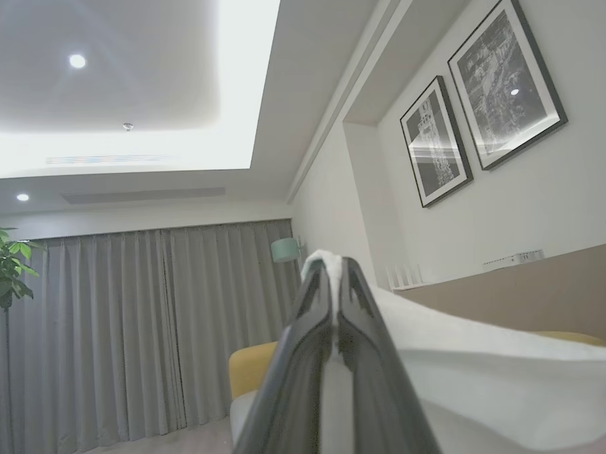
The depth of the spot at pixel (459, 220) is 1.7 metres.
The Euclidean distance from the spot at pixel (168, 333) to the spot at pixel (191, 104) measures 2.3 metres.
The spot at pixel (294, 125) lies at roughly 2.8 metres from the camera.
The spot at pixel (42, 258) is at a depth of 3.5 metres.
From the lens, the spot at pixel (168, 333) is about 3.5 metres away.
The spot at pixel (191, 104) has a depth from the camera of 2.6 metres.
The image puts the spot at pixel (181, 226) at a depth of 3.8 metres.
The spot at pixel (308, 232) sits 3.4 metres from the camera.
